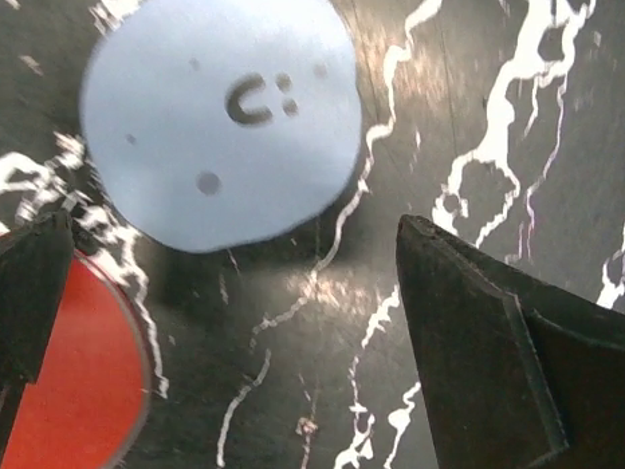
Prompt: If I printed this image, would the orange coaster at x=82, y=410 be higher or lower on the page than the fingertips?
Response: Lower.

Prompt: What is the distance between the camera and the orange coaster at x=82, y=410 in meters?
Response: Around 0.187 m.

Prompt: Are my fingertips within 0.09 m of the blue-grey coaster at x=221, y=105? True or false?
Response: true

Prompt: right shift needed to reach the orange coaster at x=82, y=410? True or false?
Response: false

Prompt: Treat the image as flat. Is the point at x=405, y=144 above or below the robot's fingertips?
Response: Above.

